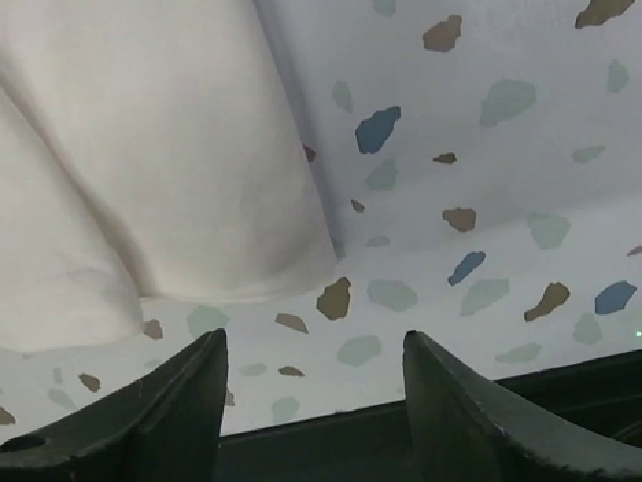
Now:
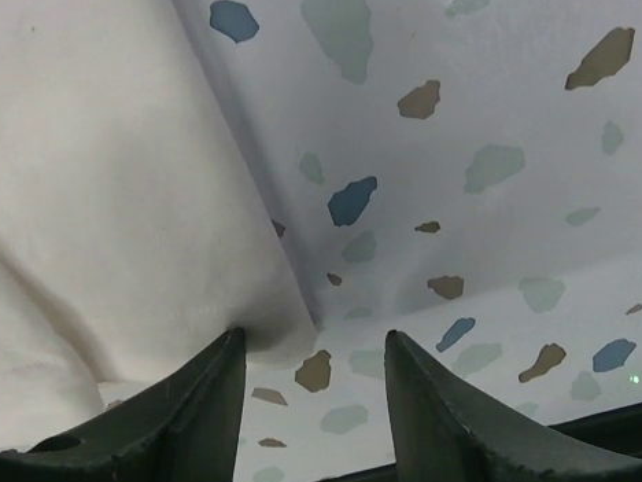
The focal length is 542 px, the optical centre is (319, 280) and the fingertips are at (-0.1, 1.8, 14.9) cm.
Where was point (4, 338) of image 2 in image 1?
[61, 243]
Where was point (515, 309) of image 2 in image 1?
[522, 245]
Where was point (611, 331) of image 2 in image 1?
[612, 272]
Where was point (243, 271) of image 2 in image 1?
[274, 195]
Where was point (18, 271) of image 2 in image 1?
[76, 179]
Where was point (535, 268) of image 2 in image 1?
[543, 205]
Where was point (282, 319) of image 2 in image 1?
[307, 243]
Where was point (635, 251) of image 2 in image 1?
[637, 192]
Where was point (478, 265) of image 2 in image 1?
[489, 199]
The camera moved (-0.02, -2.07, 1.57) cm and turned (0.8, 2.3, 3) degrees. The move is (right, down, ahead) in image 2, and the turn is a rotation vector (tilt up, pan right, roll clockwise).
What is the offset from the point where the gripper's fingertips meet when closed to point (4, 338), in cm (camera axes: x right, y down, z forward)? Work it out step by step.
In image 1: (61, 243)
Lens distortion: small
Corrected for the turn = (61, 243) rotated by (-0.8, -2.3, -3) degrees = (33, 264)
Parallax in y = 264 - 338 = -74 px
Pixels from centre = 264 - 280 = -16 px
Depth = (focal length · move down - pixels from centre · move ahead) / parallax = (542 · (-2.07) - (-16) · 1.57) / (-74) = (-1121.94 - (-25.12)) / (-74) = -1096.82 / (-74) = 14.8 cm
Right of the camera = (x - centre x) · depth / focal length = (4 - 319) · 14.8 / 542 = -8.6 cm
Down from the camera = (y - centre y) · depth / focal length = (338 - 280) · 14.8 / 542 = 1.6 cm
Offset = (right, down, depth) - fingertips = (-8.6, 1.6, 14.8) - (-0.1, 1.8, 14.9) = (-8.5, -0.2, -0.1) cm
Between the fingers? no
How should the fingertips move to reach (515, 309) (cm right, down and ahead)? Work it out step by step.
In image 1: (522, 245)
Lens distortion: small
Corrected for the turn = (522, 245) rotated by (-0.8, -2.3, -3) degrees = (496, 243)
Parallax in y = 243 - 309 = -66 px
Pixels from centre = 243 - 280 = -37 px
Depth = (focal length · move down - pixels from centre · move ahead) / parallax = (542 · (-2.07) - (-37) · 1.57) / (-66) = (-1121.94 - (-58.09)) / (-66) = -1063.85 / (-66) = 16.1 cm
Right of the camera = (x - centre x) · depth / focal length = (515 - 319) · 16.1 / 542 = 5.8 cm
Down from the camera = (y - centre y) · depth / focal length = (309 - 280) · 16.1 / 542 = 0.9 cm
Offset = (right, down, depth) - fingertips = (5.8, 0.9, 16.1) - (-0.1, 1.8, 14.9) = (5.9, -0.9, 1.2) cm
Between the fingers? no
